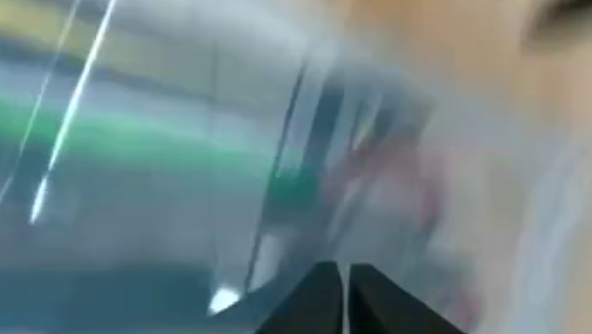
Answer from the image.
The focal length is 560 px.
Tell which is farther away: the surface at (486, 214) or the surface at (123, 131).
Options: the surface at (123, 131) | the surface at (486, 214)
Answer: the surface at (486, 214)
Where along the depth axis is the surface at (300, 183), counting from the camera?
Options: 19.7 cm | 9.9 cm | 5.0 cm | 2.5 cm
Answer: 19.7 cm
What is the direct line distance between the surface at (59, 138) and the surface at (107, 11)?
Options: 5.0 cm | 17.8 cm | 9.4 cm
Answer: 5.0 cm
